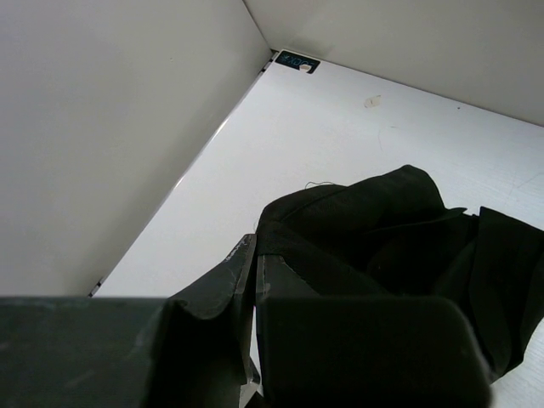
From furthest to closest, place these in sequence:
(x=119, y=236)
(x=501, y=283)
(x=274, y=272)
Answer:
(x=119, y=236) > (x=501, y=283) > (x=274, y=272)

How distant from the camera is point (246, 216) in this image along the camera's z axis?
0.618 metres

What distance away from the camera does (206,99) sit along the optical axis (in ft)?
2.389

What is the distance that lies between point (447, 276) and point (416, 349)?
43.8cm

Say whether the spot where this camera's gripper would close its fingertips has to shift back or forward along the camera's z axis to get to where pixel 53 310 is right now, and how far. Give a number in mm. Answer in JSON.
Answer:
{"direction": "back", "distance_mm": 115}

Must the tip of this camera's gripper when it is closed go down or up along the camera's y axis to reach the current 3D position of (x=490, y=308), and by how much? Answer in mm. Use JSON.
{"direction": "down", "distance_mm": 101}

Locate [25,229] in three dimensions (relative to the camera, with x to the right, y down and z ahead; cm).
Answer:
(-42.6, 3.4, 56.7)

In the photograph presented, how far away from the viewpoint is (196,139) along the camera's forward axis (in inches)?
29.99

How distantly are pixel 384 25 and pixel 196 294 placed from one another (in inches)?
21.31

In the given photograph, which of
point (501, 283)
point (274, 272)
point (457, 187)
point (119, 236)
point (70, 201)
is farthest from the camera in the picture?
point (119, 236)

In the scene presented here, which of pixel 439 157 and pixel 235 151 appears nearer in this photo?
pixel 439 157

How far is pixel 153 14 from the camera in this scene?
55.8 cm

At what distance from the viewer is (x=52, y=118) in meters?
0.517

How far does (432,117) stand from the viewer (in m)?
0.544

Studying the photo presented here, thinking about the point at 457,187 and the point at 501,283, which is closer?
the point at 501,283

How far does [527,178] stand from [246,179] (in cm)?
44.9

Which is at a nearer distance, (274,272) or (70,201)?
(274,272)

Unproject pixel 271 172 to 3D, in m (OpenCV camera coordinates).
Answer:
(-0.001, -0.070, 0.634)

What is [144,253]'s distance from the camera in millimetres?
687

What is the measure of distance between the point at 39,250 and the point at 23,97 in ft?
0.914

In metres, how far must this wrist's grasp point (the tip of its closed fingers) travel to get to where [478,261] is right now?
0.377

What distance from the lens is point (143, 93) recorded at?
0.612m

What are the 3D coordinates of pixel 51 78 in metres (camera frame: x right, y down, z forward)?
(-0.330, -0.195, 0.491)

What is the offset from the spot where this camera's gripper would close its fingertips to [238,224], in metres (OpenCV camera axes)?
(-0.056, 0.013, 0.469)

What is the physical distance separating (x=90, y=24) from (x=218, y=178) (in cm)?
32.9

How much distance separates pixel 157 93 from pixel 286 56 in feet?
0.969

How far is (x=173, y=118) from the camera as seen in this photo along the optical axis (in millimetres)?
688
